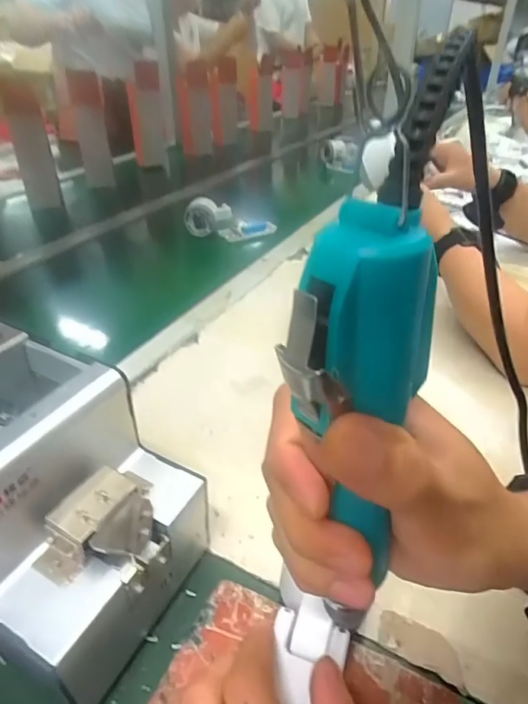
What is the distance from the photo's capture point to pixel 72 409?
0.26 metres

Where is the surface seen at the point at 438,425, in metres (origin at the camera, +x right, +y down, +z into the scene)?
(0.069, 0.029, 0.182)

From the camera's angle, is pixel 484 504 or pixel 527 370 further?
pixel 527 370

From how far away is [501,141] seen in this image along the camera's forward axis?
4.298 ft

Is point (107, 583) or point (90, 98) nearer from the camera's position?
point (107, 583)

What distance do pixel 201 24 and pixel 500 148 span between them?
1.53 m

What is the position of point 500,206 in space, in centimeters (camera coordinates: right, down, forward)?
(36.5, -22.5, 70.9)

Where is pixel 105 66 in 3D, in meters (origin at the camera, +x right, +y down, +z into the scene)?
(-0.481, -0.866, 1.395)

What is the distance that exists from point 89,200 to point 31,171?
1.227ft

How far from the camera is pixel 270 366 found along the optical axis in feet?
1.71

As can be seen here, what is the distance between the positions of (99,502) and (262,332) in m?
0.37

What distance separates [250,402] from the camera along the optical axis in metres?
0.47

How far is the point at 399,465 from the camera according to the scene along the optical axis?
140 millimetres

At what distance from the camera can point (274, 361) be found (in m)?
0.53

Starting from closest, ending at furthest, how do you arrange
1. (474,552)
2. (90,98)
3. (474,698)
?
1. (474,552)
2. (474,698)
3. (90,98)

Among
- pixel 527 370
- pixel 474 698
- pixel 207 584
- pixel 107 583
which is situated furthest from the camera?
pixel 527 370

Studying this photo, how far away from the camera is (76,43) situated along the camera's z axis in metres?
1.35

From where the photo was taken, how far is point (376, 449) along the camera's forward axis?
0.14m

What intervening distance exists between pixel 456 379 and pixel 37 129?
83.3cm

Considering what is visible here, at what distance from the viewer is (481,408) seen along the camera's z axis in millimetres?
468

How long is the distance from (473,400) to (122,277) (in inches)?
34.75

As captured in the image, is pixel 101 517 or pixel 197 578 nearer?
pixel 101 517

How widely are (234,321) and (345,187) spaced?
3.043 feet
